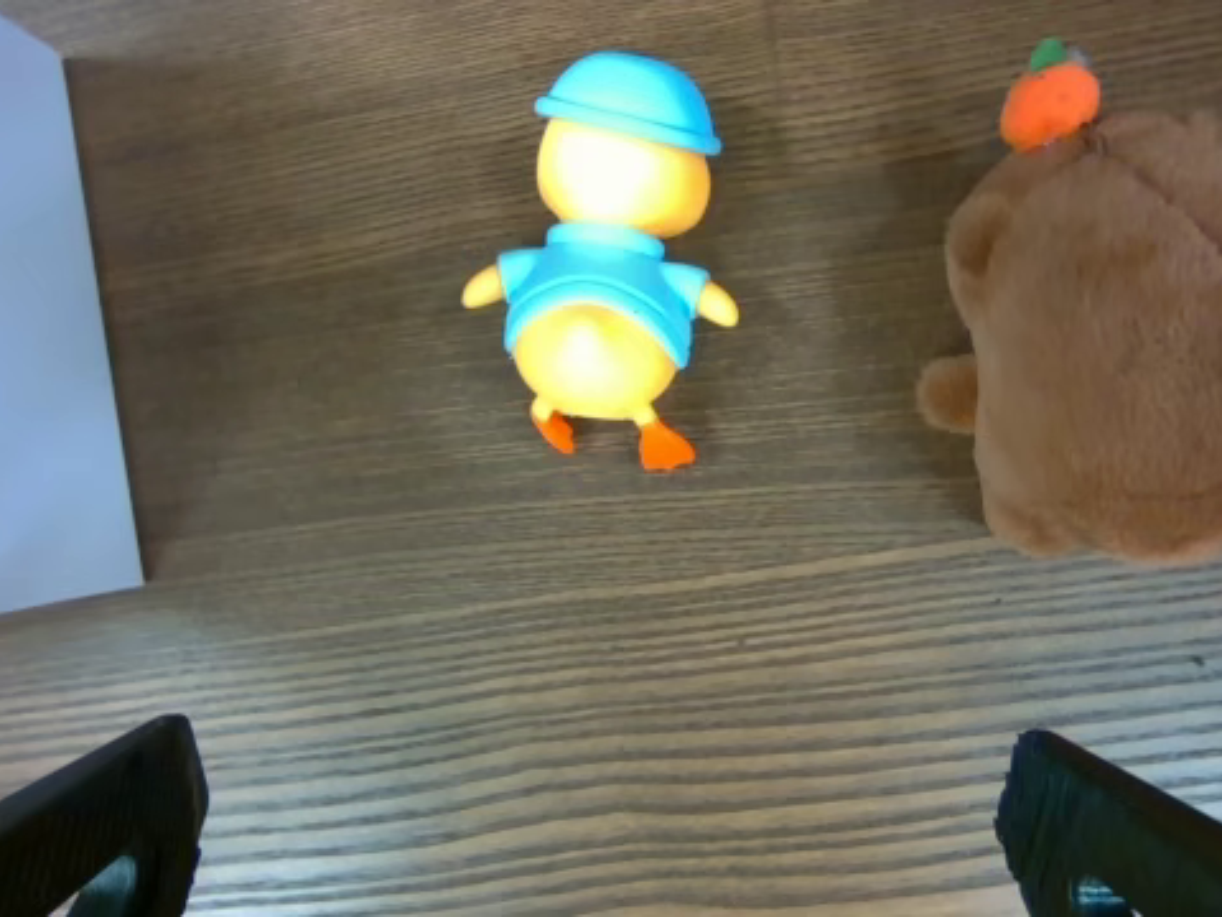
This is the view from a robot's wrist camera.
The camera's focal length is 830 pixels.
[request] If only a small patch of counter is free, is the brown plush toy the better one to put there rather than the blue hat?
[reply] No
[request] After turning this image 90 degrees to the left, is the brown plush toy in the bottom or top half?
[reply] Top
[request] Which is horizontally closer to the image's left edge, the brown plush toy or the blue hat?
[reply] The blue hat
[request] Should I tell someone to clear more table space for the blue hat than for the brown plush toy?
[reply] No
